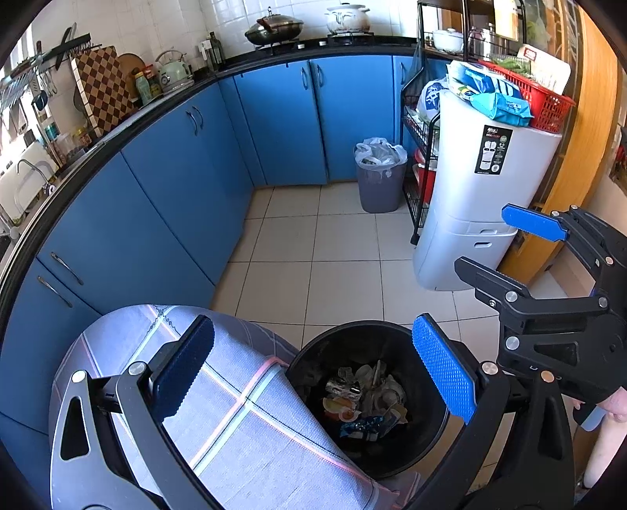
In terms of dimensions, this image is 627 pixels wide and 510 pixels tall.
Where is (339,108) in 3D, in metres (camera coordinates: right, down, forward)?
(0.130, -0.690, 1.015)

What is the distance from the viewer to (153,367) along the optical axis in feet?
0.206

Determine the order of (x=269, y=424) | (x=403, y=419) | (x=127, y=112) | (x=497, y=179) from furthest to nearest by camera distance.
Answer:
1. (x=127, y=112)
2. (x=497, y=179)
3. (x=403, y=419)
4. (x=269, y=424)

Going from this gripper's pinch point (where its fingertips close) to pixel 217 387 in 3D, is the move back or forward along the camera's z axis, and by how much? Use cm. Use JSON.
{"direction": "forward", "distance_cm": 8.7}

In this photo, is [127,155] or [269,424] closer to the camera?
[269,424]

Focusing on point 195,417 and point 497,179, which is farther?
point 497,179

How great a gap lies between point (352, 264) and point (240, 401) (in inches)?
34.23

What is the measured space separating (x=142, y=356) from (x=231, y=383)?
14.6 cm

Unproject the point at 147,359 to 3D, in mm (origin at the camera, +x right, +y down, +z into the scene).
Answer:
(-218, 142, 241)

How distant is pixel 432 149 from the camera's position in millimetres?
675

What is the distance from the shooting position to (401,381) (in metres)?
0.431

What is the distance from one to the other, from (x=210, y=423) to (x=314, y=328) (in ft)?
2.299

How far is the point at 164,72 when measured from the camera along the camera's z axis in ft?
2.806

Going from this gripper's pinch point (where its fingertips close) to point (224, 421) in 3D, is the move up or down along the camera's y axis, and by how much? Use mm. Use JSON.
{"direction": "down", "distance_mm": 140}

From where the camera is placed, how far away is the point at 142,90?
886 mm

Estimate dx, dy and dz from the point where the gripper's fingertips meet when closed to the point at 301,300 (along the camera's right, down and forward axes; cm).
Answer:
(-4.5, 15.9, 82.8)

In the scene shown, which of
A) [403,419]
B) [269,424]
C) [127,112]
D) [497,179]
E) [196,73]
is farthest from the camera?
[196,73]

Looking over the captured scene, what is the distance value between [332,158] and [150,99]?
1.149 metres

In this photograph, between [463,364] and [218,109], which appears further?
[218,109]

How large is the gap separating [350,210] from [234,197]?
0.605 m

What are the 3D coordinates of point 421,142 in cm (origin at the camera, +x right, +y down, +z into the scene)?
(39.9, -40.5, 76.5)

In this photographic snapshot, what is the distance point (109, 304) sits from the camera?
45.0cm

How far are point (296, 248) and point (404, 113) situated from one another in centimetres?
80.7

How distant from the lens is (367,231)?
1.141m

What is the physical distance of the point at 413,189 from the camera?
3.582 feet

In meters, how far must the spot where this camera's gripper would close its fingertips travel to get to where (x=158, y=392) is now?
0.091

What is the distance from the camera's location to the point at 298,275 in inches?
40.85
